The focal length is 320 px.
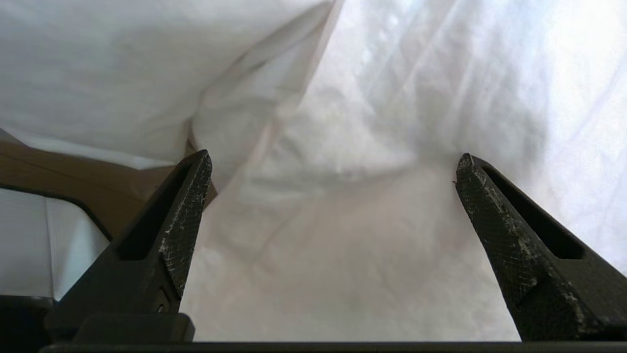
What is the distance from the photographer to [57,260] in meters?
0.297

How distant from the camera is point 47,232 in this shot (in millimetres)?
297

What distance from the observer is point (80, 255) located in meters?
0.309

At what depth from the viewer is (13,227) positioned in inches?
11.22

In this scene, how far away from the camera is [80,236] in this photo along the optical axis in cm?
31.1

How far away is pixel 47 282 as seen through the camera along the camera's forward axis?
292 mm

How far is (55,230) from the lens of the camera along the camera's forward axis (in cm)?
30.1

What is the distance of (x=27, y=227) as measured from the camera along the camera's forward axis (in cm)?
29.0
